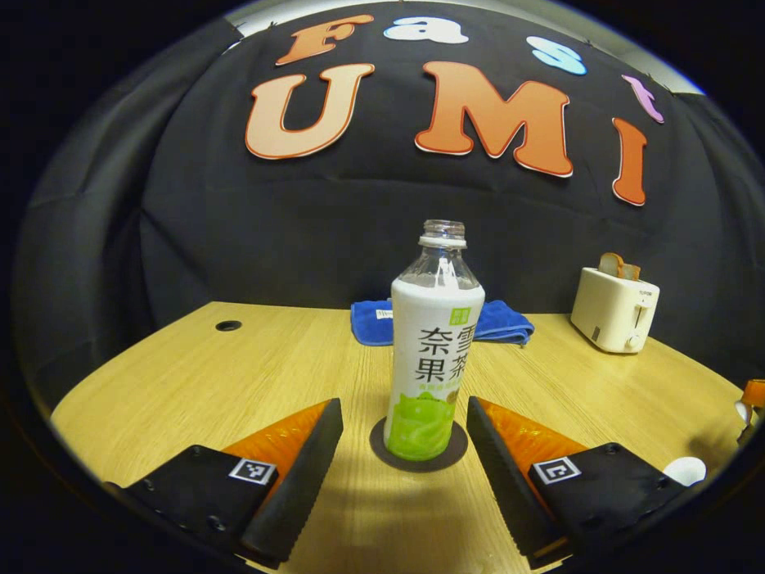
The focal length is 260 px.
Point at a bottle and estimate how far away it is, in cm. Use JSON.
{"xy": [437, 289], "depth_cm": 14.9}
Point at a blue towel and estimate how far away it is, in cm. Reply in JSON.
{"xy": [502, 326], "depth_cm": 49.5}
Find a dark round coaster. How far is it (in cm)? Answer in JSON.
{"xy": [455, 451], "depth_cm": 21.3}
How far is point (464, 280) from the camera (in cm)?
15.5
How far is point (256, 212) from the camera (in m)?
0.516
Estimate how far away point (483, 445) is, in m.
0.112
